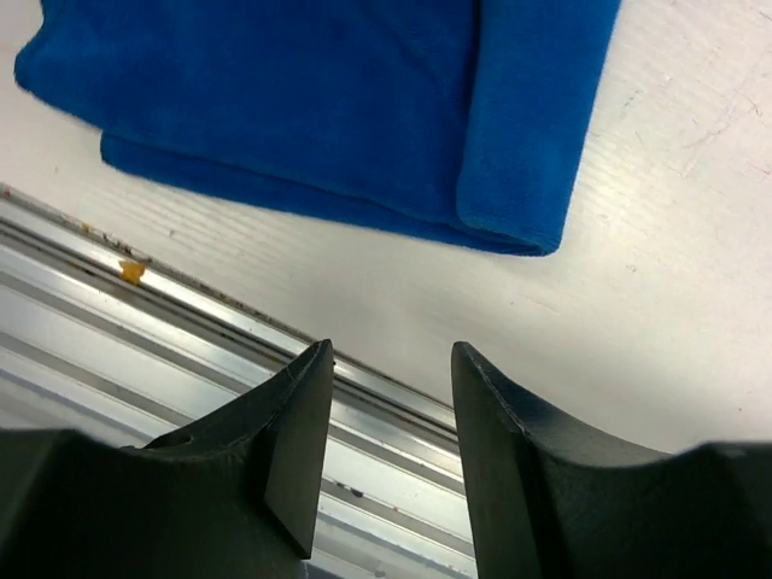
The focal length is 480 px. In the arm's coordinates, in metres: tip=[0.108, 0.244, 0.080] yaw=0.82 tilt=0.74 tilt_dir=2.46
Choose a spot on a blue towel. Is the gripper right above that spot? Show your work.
Blue towel: pixel (430, 120)
Going straight down, the gripper lands at: (403, 313)
Error right in the picture ≈ 0.011 m
Error up in the picture ≈ 0.084 m
Picture right, in the arm's axes = (cos(yaw), sin(yaw)) = (cos(0.82), sin(0.82)) = (0.682, 0.731)
Picture up, in the arm's axes = (-sin(yaw), cos(yaw)) = (-0.731, 0.682)
Move = error right × picture right + error up × picture up = 0.011 × (0.682, 0.731) + 0.084 × (-0.731, 0.682) = (-0.054, 0.065) m
New position = tip + move = (0.108, 0.244) + (-0.054, 0.065) = (0.054, 0.309) m
Length of the move = √((-0.054)² + 0.065²) = 0.085 m
Lined up (within 0.02 m)? 0.085 ≥ 0.02, so no
